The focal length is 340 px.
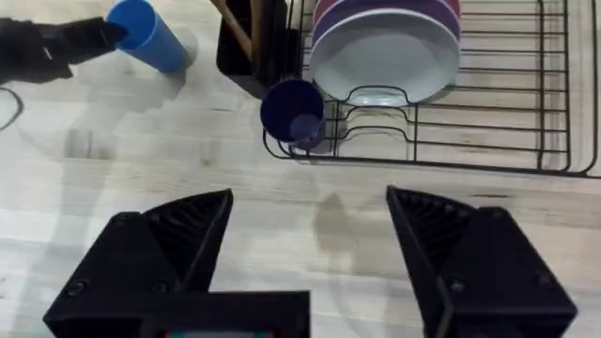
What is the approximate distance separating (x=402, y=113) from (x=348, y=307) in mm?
282

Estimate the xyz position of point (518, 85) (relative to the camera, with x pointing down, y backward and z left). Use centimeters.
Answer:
(-10.9, -47.5, -29.7)

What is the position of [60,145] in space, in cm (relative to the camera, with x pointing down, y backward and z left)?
(-3.0, -56.2, 40.0)

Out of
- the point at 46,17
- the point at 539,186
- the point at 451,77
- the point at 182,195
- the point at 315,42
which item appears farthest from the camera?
the point at 46,17

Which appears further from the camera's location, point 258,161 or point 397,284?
point 258,161

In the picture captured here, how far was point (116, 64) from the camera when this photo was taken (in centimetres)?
56.9

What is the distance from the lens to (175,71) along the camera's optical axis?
1.814 feet

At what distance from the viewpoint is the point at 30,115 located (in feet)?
1.895

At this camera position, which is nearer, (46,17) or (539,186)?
(539,186)

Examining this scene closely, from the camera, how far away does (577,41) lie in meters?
0.475

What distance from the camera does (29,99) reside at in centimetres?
58.2

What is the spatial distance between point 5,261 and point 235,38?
1.688ft

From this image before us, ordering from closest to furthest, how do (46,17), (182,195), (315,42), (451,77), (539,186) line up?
1. (315,42)
2. (451,77)
3. (539,186)
4. (182,195)
5. (46,17)

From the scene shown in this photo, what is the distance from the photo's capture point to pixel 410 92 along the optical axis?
18.34 inches

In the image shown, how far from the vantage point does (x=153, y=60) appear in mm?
497

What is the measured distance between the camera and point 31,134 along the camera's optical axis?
1.876 feet

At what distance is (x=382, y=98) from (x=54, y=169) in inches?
20.89

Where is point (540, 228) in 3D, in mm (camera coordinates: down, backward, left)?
(85, -451, -310)

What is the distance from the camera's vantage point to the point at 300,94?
42.5 centimetres

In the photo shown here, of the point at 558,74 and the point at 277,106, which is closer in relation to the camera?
the point at 277,106

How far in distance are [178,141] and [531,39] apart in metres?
0.536

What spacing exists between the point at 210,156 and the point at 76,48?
8.45 inches

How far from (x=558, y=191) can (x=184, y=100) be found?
0.551 meters
